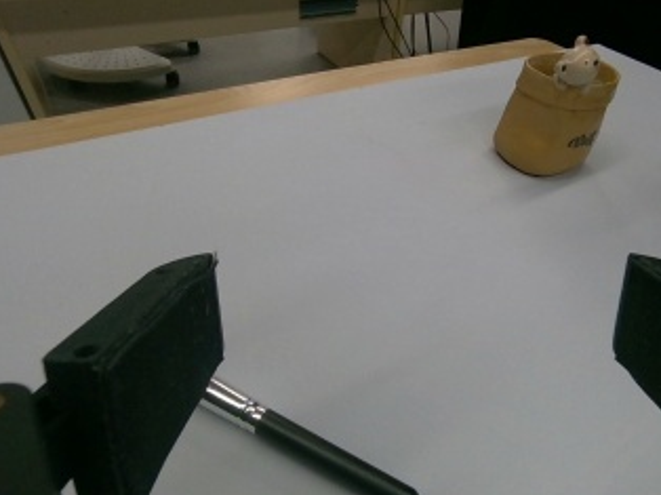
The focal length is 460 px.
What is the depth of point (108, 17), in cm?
121.2
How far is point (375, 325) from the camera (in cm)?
25.3
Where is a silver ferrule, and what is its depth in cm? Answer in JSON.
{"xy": [226, 401], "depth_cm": 20.8}
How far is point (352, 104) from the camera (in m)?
0.45
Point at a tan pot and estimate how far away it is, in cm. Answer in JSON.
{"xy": [552, 119], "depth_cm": 34.4}
